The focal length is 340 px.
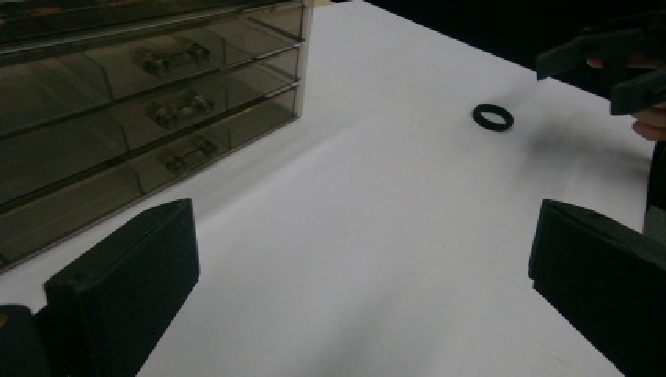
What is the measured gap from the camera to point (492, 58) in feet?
1.671

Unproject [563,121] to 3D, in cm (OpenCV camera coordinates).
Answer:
(27.2, -7.9, 40.0)

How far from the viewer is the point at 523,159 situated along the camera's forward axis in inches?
13.05

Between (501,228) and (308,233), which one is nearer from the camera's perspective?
(308,233)

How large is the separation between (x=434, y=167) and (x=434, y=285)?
0.392 ft

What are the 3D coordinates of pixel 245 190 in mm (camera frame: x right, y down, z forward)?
(-63, 2, 245)

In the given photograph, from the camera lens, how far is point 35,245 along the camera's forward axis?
0.183m

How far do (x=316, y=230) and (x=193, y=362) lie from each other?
0.340 ft

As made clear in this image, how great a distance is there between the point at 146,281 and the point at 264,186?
0.610ft

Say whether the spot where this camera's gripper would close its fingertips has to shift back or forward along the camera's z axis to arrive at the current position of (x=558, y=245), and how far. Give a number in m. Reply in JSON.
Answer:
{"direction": "back", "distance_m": 0.036}

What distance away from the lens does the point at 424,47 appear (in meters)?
0.498

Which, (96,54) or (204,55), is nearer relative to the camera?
(96,54)

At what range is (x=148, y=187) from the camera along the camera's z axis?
222 mm

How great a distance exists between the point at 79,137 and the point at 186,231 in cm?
13.5

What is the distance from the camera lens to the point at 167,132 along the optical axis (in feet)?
0.694

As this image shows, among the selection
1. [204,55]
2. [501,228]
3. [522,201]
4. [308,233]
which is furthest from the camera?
[522,201]

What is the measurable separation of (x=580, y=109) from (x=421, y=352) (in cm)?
41.3

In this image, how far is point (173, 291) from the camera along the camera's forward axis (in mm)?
76

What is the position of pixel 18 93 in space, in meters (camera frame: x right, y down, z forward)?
(-0.133, -0.040, 0.143)

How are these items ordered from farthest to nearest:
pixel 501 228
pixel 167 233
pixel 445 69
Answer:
pixel 445 69
pixel 501 228
pixel 167 233

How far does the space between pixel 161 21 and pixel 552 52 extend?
326 millimetres

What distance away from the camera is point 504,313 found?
20.7 cm

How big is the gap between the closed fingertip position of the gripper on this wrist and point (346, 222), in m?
0.127

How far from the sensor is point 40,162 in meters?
0.163

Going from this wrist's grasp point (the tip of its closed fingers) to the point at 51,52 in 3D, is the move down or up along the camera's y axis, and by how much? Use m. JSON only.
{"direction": "up", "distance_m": 0.065}

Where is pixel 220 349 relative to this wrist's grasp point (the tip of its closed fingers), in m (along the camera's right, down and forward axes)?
(-0.065, 0.072, 0.054)

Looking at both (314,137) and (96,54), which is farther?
(314,137)
